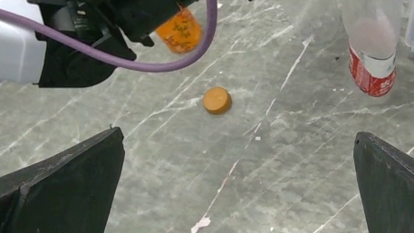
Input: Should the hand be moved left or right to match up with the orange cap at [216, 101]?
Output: left
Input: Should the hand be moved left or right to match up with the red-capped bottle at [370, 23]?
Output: right
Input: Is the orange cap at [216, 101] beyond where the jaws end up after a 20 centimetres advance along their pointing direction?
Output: Yep
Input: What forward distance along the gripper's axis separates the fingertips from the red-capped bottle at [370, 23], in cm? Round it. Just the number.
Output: 21
